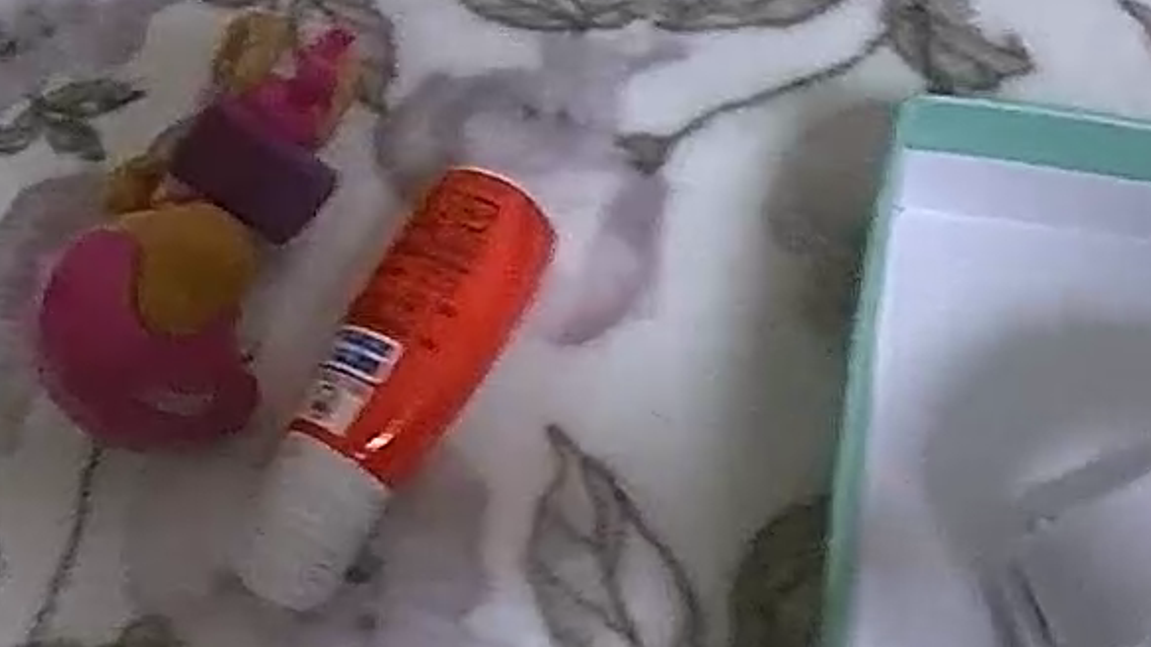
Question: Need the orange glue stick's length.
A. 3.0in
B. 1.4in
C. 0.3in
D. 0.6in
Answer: A

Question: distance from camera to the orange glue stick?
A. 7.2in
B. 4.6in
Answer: A

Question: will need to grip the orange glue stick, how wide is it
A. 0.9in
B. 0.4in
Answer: A

